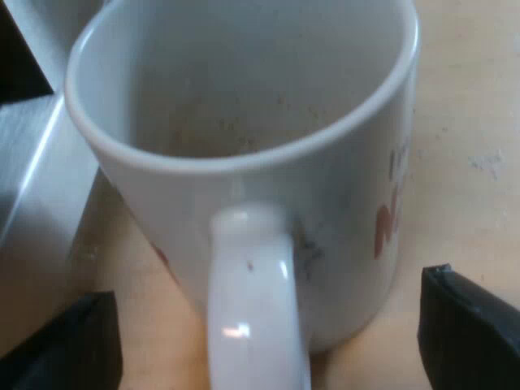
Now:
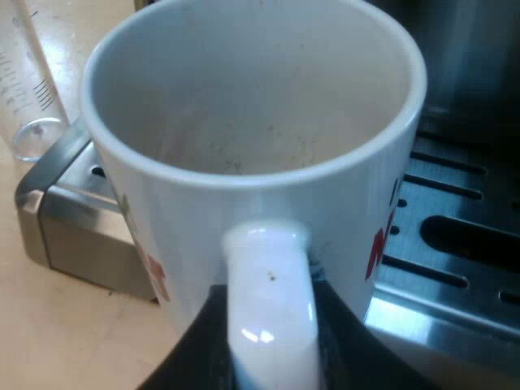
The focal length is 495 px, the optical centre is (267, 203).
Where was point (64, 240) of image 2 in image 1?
out of view
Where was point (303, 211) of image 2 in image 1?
moved
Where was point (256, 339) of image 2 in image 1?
moved
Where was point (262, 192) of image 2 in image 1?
moved
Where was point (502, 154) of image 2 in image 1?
out of view
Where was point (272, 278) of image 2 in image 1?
moved
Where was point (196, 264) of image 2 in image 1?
moved
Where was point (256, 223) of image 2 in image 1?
moved
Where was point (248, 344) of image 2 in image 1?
moved
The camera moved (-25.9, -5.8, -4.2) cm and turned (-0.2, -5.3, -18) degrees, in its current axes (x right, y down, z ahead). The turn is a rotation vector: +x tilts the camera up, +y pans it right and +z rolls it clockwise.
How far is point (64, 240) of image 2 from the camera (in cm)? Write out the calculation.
In image 1: out of view, so can't triangulate
Depth ≈ 23.7 cm
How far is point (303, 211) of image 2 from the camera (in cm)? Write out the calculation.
In image 1: it moved, so can't triangulate
Depth ≈ 10.4 cm
